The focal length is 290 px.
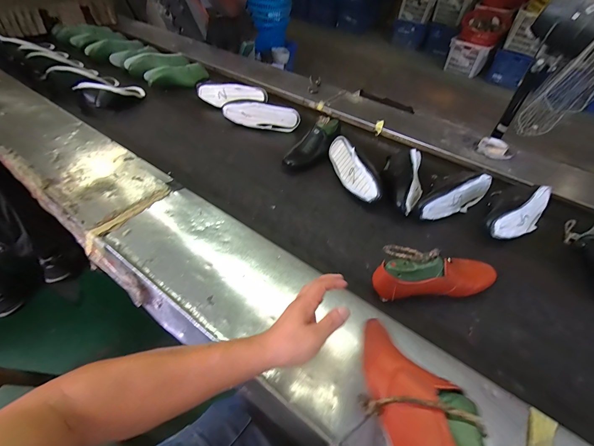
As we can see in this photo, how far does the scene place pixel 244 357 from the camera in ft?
1.14

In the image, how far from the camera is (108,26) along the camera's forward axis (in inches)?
73.77

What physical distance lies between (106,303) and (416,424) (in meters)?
1.39

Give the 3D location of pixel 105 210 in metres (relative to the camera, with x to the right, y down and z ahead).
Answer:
(-0.445, -0.030, 0.677)

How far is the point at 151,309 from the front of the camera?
53.6 centimetres

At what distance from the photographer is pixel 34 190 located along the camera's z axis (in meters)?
0.74

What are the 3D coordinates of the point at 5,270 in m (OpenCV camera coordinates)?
(-1.175, 0.190, 1.176)

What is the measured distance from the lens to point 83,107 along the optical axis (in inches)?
41.40

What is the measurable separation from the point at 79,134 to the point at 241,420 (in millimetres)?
927

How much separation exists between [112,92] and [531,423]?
1.47 meters

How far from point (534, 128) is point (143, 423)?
4.055ft

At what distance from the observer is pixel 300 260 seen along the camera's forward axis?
63.7cm

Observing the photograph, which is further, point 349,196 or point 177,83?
point 177,83

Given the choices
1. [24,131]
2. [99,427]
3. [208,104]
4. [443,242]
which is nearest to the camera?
[99,427]

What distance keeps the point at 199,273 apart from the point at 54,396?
0.982ft

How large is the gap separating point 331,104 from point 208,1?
1470 millimetres

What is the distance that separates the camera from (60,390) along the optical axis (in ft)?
0.96

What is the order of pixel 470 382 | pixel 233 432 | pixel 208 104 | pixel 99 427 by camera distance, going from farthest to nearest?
pixel 208 104 → pixel 233 432 → pixel 470 382 → pixel 99 427

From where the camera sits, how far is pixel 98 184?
0.74 meters

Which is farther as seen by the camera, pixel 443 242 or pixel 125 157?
pixel 125 157

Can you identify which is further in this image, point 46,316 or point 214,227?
point 46,316

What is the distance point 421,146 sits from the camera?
1.03 m

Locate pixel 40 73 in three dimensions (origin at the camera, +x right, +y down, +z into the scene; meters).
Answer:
(-1.082, -0.629, 1.230)
